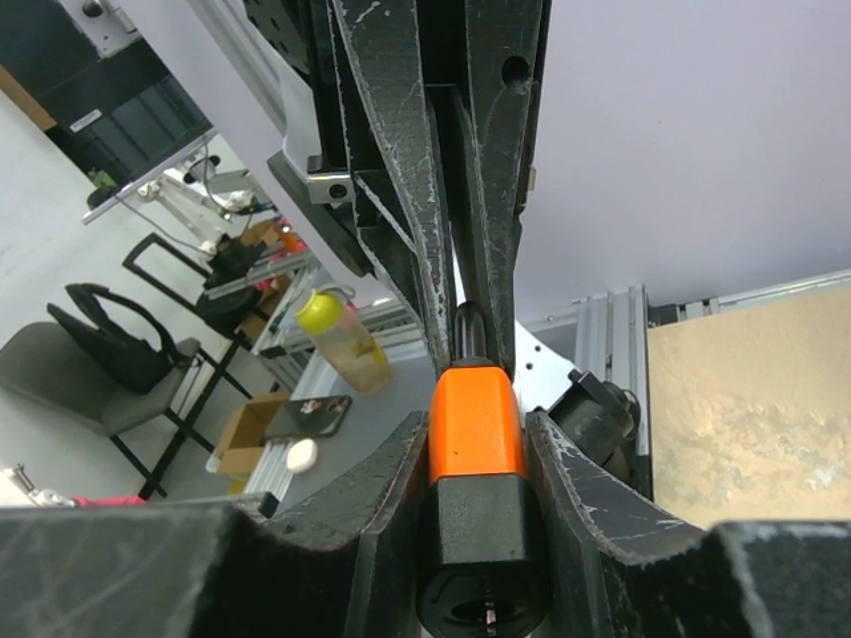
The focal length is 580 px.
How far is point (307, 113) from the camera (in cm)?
37.4
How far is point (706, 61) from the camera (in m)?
0.573
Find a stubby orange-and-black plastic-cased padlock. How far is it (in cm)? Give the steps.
Location: (480, 550)
Edge pixels: (426, 497), (536, 497)
Apparent size = 536 - 426 = 110 px
Real size ≈ 1.9 cm
Distance from the camera = focal length * real size / apparent size = 580 * 1.9 / 110 = 10.0 cm
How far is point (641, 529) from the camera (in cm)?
7.3
